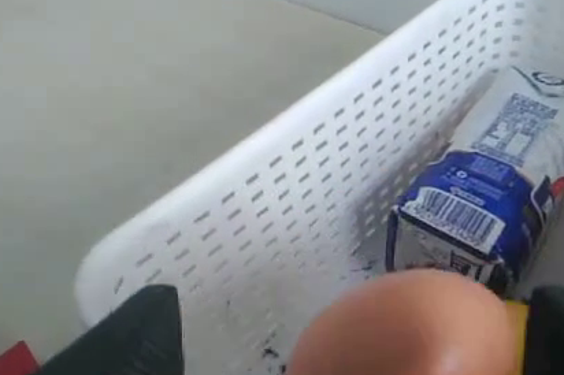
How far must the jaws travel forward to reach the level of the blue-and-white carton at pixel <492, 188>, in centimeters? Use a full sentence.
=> Along the tool axis, the blue-and-white carton at pixel <492, 188> sits beyond the tool tip by 10.9 centimeters.
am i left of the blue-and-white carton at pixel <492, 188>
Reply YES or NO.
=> YES
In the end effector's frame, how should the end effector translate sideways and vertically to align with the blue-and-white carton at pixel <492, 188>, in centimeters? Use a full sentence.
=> Move the gripper 5.0 centimeters to the right and 2.2 centimeters down.
